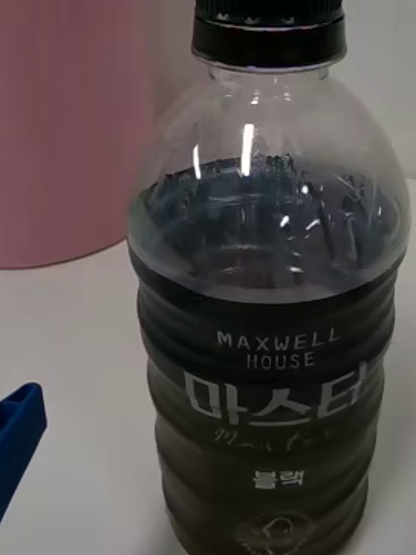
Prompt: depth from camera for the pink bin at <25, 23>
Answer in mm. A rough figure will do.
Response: 267 mm.

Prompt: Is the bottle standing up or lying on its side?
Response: Standing upright.

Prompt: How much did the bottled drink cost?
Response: I can't tell from the photo.

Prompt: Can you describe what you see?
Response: A clear plastic bottle with a black cap, a dark drink and a Maxwell House label stands on a white surface, with a pink object behind it and part of a blue object at the left edge.

